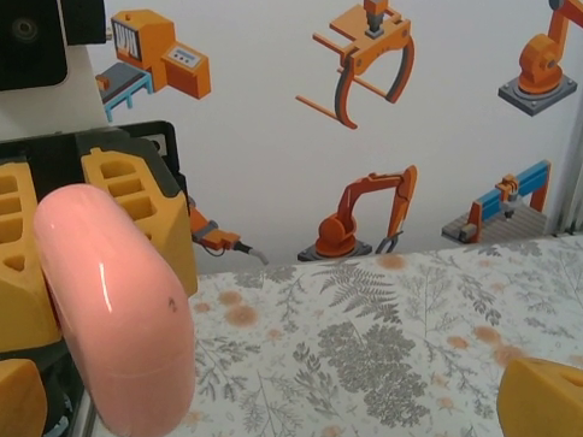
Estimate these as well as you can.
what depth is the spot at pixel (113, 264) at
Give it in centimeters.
about 8.9 centimeters
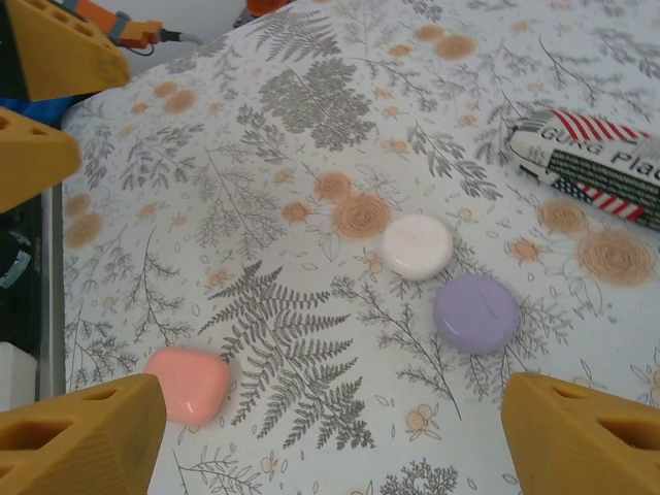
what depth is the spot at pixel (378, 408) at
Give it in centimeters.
about 24.2 centimeters
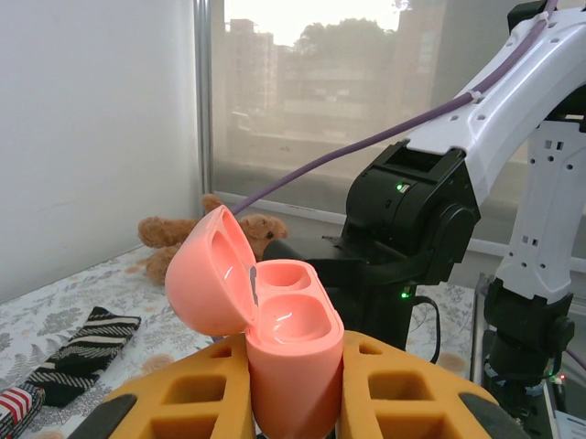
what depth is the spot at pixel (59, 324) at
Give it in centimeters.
about 55.6 centimeters
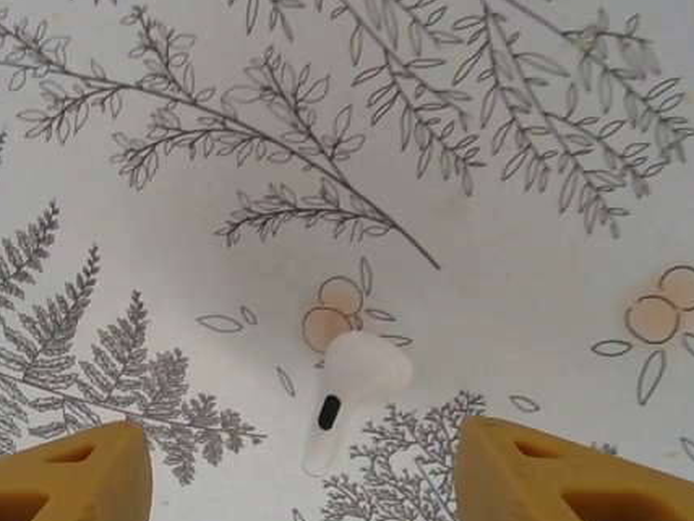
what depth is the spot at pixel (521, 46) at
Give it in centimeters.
about 11.6 centimeters
